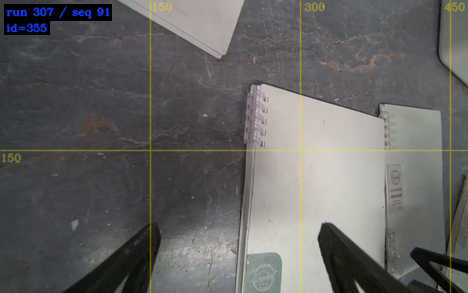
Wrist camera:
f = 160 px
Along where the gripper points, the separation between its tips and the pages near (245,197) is 1.8 inches.
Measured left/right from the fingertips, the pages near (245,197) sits 0.3 inches right.
